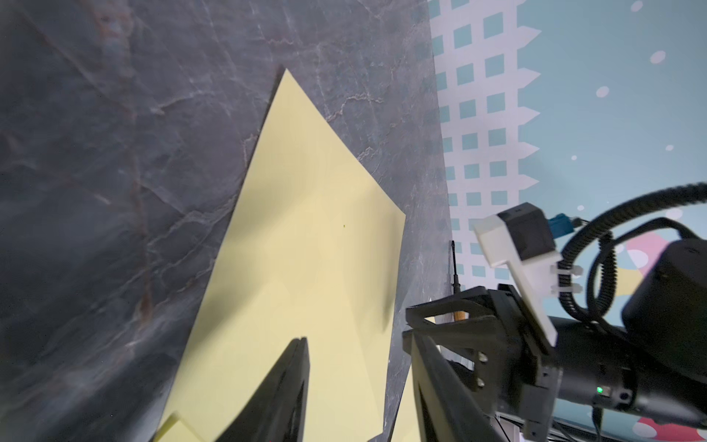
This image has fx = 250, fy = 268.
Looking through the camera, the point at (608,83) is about 39 centimeters away.
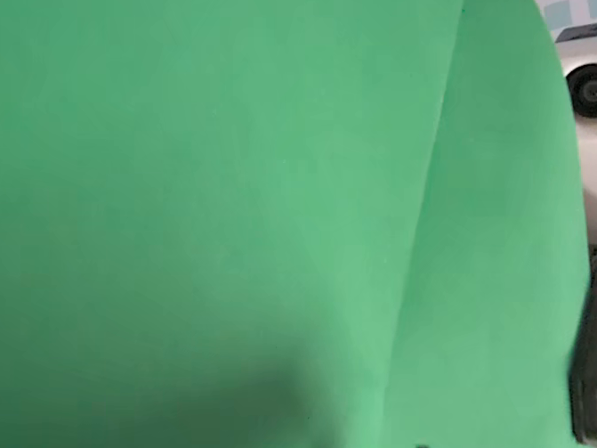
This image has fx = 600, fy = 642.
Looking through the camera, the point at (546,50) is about 17 centimeters away.
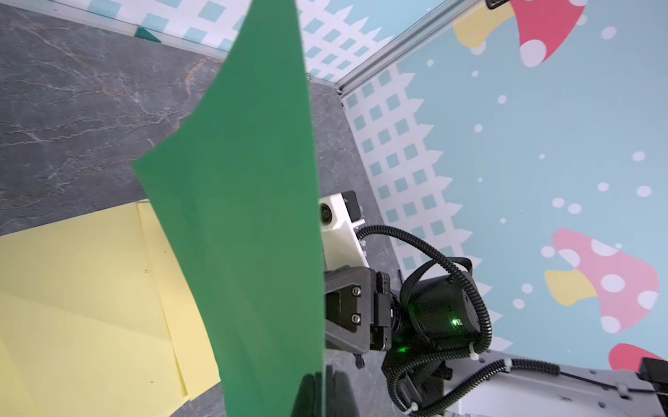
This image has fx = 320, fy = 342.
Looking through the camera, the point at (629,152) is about 56 centimeters away.
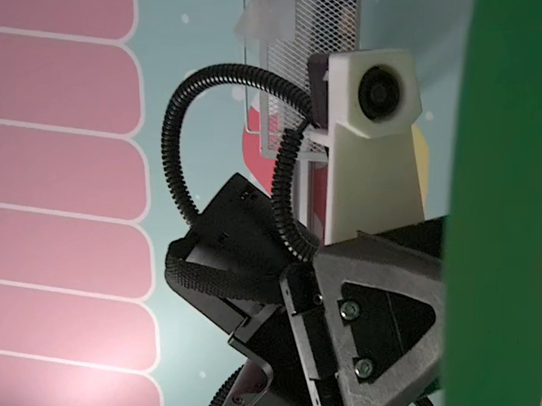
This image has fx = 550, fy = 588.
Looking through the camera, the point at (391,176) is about 25 centimeters away.
